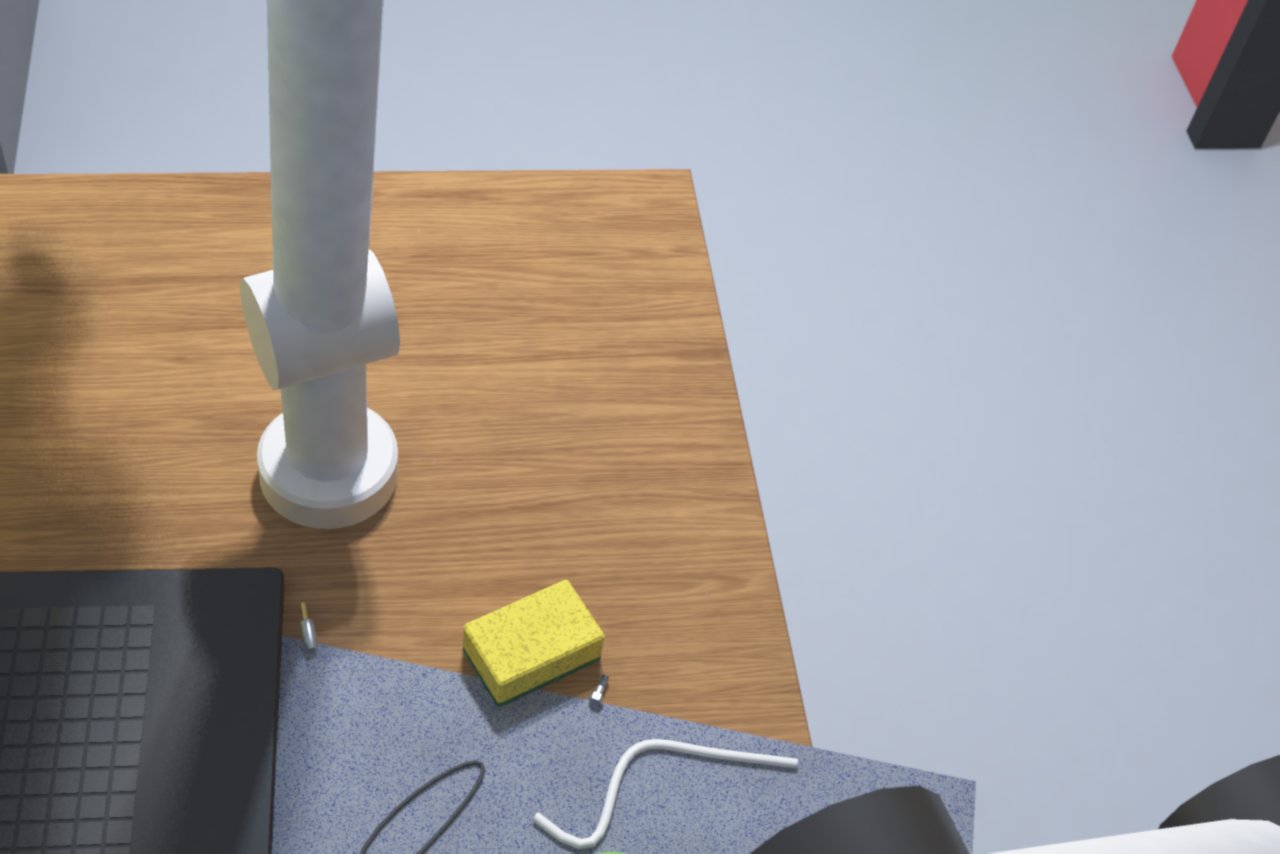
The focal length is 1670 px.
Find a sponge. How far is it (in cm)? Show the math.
Position in the image: (532, 643)
Opposite edges: (474, 669), (591, 615)
Span in the image = sqrt((591 - 474)^2 + (669 - 615)^2) = 129 px
Physical span ≈ 9.5 cm
Depth = focal length * physical span / span in the image = 1670 * 9.5 / 129 = 123.0 cm
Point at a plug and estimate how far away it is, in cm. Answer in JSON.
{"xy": [308, 631], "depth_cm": 123.5}
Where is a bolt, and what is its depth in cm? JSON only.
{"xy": [598, 693], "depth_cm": 123.1}
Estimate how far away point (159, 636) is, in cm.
121.8
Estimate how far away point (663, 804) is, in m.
1.191
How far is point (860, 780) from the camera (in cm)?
122.0
